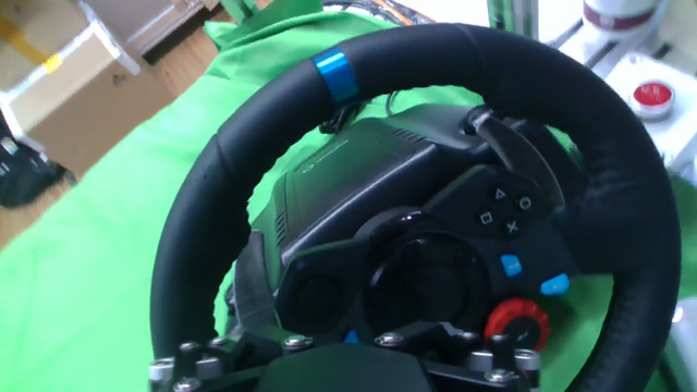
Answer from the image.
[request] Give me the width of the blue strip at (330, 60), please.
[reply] Roughly 1.2cm.
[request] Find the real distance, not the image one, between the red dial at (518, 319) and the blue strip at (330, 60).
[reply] Just about 17.0cm.
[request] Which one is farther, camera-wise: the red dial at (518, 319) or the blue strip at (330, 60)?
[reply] The red dial is further away.
